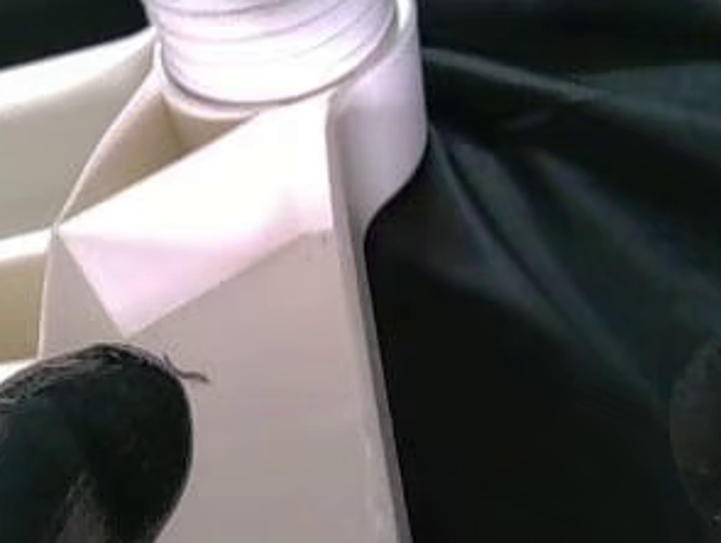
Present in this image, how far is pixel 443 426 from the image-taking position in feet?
0.590

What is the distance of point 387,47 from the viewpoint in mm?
196

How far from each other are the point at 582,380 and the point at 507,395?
0.014m

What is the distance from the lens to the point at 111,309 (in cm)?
19.5

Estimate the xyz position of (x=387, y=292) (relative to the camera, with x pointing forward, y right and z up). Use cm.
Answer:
(20.3, 0.6, -0.5)

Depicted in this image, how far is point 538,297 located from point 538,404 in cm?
2.5

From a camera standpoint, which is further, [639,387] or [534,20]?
[534,20]

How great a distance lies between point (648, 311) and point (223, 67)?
0.093 m

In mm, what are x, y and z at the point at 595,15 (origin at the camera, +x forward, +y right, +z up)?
(243, 56, 61)

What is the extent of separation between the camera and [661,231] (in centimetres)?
20.3

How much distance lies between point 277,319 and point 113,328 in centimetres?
3.3

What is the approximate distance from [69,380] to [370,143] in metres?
0.127

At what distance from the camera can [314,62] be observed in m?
0.190

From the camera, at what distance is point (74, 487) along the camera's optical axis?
74 mm

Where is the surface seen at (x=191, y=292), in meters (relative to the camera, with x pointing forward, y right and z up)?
(0.202, -0.034, -0.004)

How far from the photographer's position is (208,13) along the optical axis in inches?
7.24

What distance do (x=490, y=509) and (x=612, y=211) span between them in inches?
2.85

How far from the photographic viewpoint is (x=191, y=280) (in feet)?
0.656

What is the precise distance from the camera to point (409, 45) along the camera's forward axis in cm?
20.0
